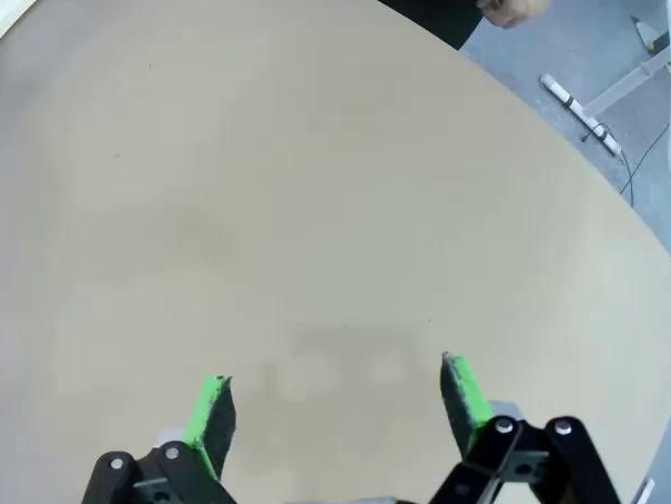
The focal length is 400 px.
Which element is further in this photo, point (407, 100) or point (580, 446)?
point (407, 100)

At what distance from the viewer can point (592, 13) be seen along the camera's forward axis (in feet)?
4.605

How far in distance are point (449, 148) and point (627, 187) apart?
55.75 inches

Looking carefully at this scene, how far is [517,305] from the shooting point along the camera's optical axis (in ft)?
0.815

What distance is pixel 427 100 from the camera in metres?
0.278

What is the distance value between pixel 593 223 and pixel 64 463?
1.457 ft

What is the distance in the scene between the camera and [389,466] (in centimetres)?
23.1

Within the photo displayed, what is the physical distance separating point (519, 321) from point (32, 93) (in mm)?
472

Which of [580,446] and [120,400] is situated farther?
[120,400]

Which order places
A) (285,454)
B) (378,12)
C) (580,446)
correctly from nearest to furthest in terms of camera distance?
1. (580,446)
2. (285,454)
3. (378,12)

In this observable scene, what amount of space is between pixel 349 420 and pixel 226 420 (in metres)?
0.125

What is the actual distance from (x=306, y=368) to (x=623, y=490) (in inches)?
10.60

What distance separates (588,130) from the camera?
1.251m

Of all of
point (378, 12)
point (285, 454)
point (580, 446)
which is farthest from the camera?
point (378, 12)

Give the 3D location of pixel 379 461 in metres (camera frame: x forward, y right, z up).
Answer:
(0.232, 0.028, -0.132)

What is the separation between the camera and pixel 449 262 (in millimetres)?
255

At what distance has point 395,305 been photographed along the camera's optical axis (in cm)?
25.1

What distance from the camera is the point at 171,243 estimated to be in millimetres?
264

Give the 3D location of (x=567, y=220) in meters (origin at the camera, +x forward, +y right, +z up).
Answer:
(0.259, 0.167, 0.024)

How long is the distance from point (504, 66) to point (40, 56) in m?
1.453

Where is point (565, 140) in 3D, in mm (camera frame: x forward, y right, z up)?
(272, 178, 88)

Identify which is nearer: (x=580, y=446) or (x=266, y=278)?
(x=580, y=446)

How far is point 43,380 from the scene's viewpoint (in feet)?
0.810
